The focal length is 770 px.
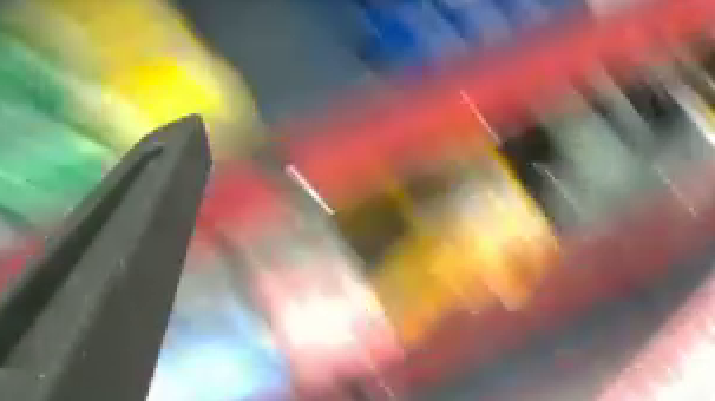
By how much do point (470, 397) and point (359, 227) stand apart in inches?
18.43

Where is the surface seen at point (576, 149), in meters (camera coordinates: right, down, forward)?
(0.263, -0.058, 0.900)

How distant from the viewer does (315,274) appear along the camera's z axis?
33.79 inches

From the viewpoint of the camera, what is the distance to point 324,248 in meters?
0.869

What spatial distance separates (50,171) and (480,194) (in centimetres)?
50.5

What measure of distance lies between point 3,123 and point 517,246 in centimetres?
57.2

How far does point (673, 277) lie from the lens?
1.267m

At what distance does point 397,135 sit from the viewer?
0.533m

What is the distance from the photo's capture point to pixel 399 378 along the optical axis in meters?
1.233

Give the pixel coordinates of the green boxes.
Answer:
[38, 76]

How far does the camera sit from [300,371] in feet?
2.744

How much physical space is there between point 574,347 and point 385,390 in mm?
312

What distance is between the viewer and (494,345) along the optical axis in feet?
4.079

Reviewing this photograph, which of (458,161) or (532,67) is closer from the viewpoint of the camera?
(532,67)

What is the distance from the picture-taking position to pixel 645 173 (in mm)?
918

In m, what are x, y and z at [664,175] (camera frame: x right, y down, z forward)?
(0.381, -0.028, 0.923)

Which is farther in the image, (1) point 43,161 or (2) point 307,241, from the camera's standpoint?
(2) point 307,241
